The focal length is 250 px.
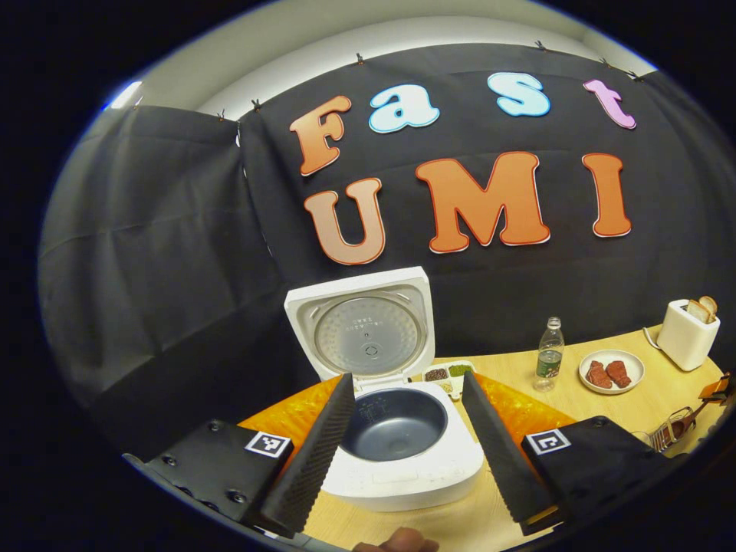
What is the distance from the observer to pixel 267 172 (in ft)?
3.135

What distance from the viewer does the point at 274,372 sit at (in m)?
0.844

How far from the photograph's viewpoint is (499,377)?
53.8 cm

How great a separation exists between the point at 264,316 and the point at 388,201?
65.3cm

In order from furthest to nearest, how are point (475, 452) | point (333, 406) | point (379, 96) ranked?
point (379, 96), point (475, 452), point (333, 406)

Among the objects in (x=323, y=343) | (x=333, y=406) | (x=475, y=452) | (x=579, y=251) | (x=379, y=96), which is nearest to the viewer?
(x=333, y=406)

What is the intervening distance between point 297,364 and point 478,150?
113.3 centimetres

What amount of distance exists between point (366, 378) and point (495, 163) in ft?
2.230

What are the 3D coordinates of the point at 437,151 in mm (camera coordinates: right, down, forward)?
(188, -414, 607)

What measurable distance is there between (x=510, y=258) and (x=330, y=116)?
2.801ft

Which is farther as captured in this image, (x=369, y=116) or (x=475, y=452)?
(x=369, y=116)

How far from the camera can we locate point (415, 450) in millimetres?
346

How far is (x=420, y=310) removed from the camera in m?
0.388

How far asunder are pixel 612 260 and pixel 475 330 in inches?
20.12

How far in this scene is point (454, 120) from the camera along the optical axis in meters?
0.551

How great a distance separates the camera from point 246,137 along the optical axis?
0.941 meters

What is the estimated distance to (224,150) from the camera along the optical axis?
2.826 feet

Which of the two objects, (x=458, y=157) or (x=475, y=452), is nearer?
(x=475, y=452)

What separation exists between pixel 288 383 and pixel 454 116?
4.104 feet

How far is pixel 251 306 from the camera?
832mm

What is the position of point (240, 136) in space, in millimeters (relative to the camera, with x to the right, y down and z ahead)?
(-698, -808, 954)

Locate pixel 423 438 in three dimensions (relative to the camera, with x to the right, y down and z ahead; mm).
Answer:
(94, 361, 369)

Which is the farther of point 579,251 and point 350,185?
point 350,185
